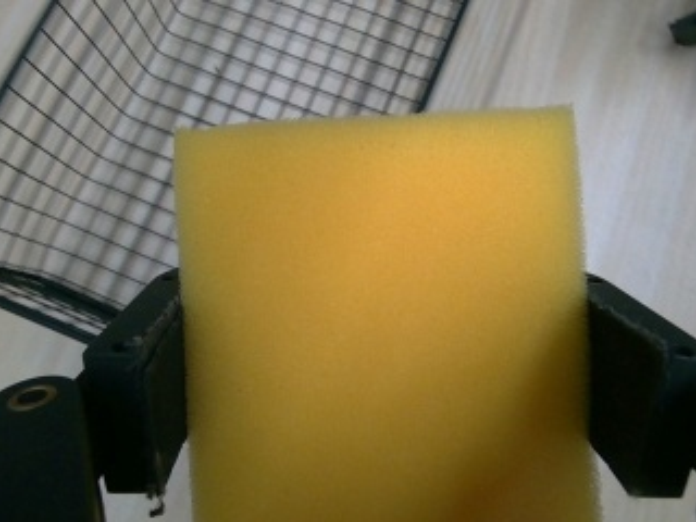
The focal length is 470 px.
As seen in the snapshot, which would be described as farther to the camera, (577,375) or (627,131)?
(627,131)

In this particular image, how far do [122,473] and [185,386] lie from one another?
0.017 m

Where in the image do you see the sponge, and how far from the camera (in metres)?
(383, 316), 0.078 metres

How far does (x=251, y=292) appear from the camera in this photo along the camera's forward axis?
0.254 ft

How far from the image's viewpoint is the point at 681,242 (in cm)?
24.6

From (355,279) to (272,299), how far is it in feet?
0.046

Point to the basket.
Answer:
(201, 120)

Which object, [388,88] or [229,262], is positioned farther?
[388,88]

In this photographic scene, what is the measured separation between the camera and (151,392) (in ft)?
0.220

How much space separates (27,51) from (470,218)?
0.597ft

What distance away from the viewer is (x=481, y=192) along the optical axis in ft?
0.259

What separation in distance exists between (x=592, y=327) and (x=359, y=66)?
211mm

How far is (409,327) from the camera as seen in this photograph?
7.9 centimetres

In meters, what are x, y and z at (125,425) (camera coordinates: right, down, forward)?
(-0.032, 0.023, 0.066)

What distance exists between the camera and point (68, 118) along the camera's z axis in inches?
9.66

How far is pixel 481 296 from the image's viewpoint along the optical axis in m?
0.079

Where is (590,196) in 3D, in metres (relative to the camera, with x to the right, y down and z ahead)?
(0.126, -0.033, 0.249)

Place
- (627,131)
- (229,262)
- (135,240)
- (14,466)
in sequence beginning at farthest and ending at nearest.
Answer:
1. (627,131)
2. (135,240)
3. (229,262)
4. (14,466)

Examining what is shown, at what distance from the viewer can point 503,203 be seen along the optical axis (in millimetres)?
80
